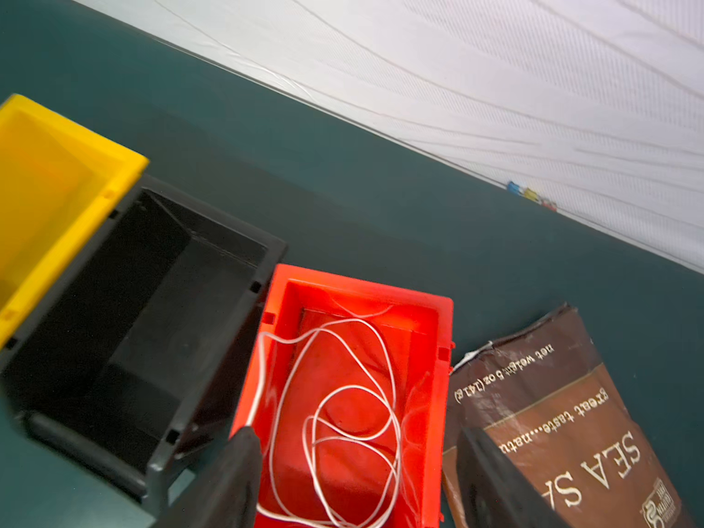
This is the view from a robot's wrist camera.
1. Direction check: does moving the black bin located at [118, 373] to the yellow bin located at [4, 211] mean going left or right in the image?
left
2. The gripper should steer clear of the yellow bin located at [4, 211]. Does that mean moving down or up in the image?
down
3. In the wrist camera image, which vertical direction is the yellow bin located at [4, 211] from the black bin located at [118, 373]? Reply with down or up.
up
